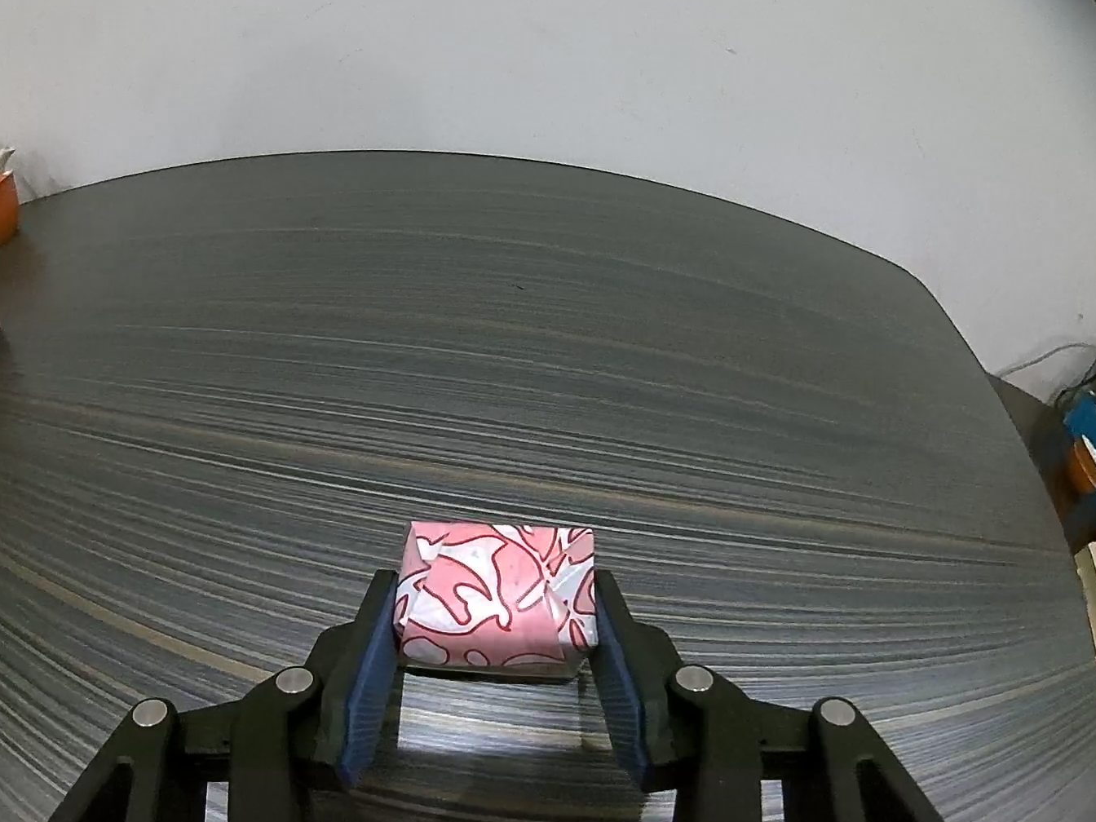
Operator: need width of the pink-and-white wrapped box
Robot: 4.3 centimetres
Operator: Camera distance of the pink-and-white wrapped box?
Robot: 10.3 centimetres
Operator: Where along the depth axis is the dark table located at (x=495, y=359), counting from the camera?
Robot: 19.7 centimetres
